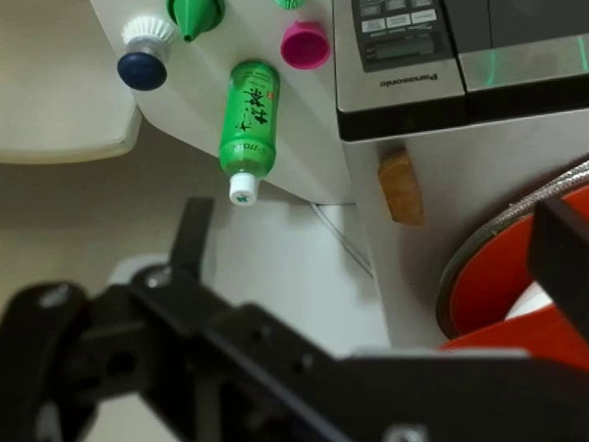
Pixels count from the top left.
I need the width of the green bottle. Write numbers in words.
six centimetres
Could you work out the distance between the pink cup at 304,43 and the green bottle at 250,120? Write numbers in words.
eleven centimetres
